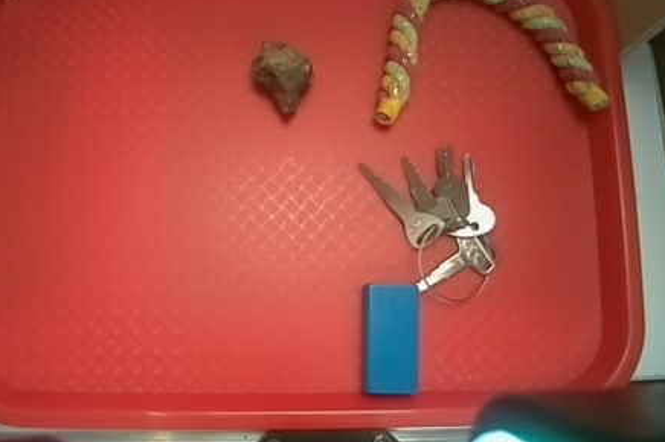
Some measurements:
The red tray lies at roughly 12 in from the camera.
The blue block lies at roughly 11 in from the camera.
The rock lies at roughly 11 in from the camera.
